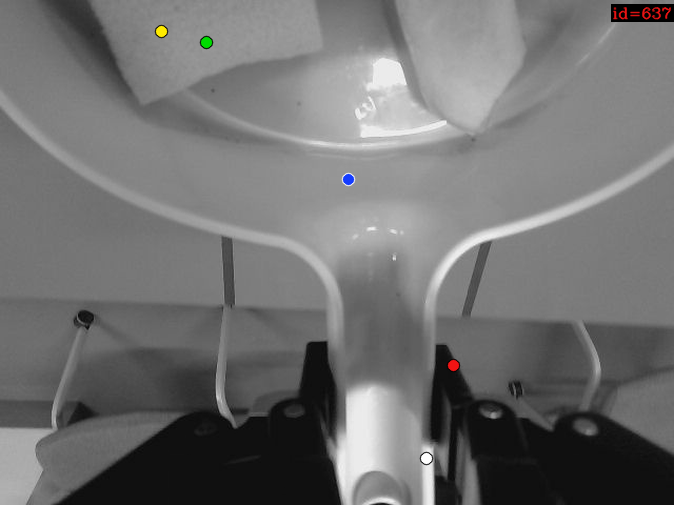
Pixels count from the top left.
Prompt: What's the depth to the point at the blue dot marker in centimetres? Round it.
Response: 17 cm.

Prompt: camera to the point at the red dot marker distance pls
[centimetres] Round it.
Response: 14 cm.

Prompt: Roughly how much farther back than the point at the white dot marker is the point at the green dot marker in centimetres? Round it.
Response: 3 cm.

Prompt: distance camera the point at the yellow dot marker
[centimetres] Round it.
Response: 16 cm.

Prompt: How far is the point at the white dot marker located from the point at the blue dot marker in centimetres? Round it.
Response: 9 cm.

